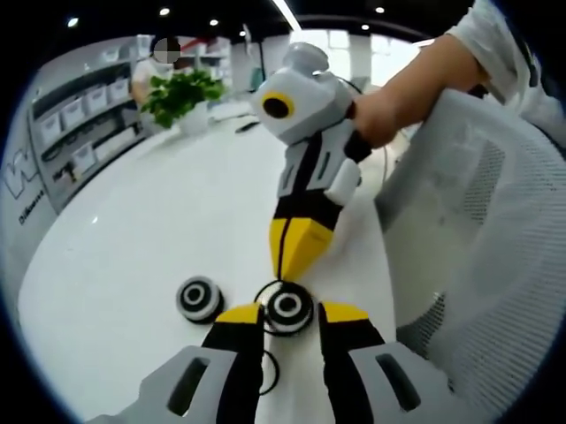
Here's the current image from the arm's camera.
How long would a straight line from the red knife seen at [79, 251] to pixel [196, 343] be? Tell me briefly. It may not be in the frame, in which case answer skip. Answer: skip
For the log: distance between the round silver metal wheel seen at [288, 306] and pixel [292, 336]? Answer in a sentence. It may not be in the frame, in which case answer skip. Answer: The vector from the round silver metal wheel seen at [288, 306] to pixel [292, 336] has a length of 2.7 cm.
